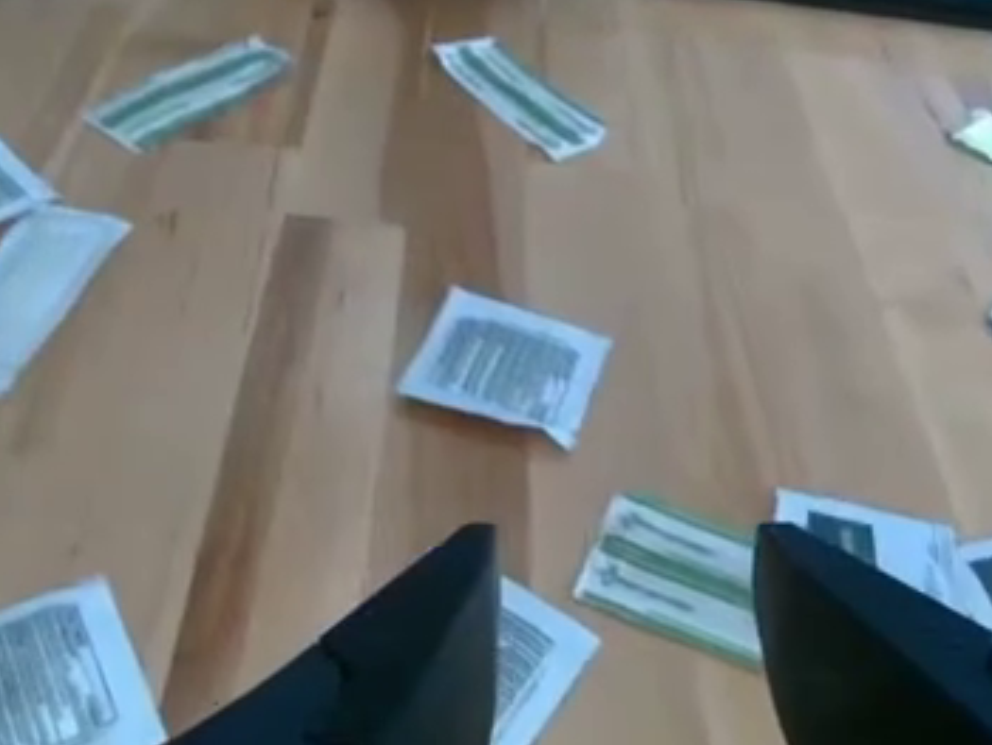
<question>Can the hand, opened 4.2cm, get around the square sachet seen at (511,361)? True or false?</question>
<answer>False.</answer>
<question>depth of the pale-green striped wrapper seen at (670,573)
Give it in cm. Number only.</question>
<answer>25.9</answer>
